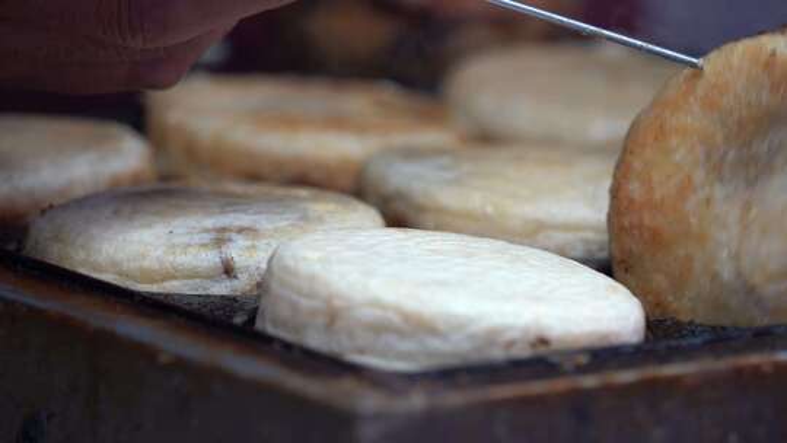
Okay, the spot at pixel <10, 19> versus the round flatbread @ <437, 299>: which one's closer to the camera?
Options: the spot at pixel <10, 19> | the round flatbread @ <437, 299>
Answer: the round flatbread @ <437, 299>
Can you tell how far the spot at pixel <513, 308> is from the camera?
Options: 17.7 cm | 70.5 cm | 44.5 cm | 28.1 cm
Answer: 44.5 cm
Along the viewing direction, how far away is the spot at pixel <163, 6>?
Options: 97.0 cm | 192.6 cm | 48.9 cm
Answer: 48.9 cm
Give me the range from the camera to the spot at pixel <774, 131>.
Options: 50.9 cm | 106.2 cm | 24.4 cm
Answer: 50.9 cm
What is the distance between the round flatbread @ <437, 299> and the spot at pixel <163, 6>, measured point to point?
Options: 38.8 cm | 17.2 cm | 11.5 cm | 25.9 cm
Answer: 11.5 cm
